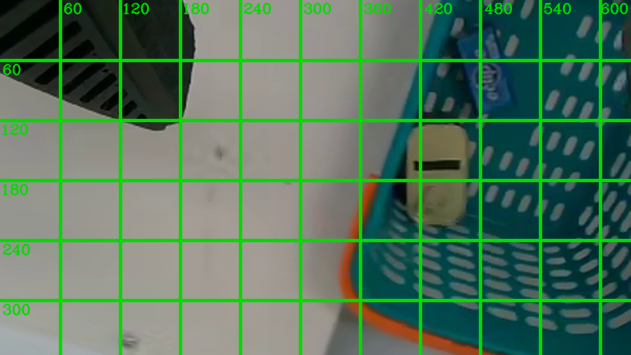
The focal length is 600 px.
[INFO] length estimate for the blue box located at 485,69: 0.08 metres.
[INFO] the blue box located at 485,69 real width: 0.04 metres.
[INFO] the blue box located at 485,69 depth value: 0.55 metres.
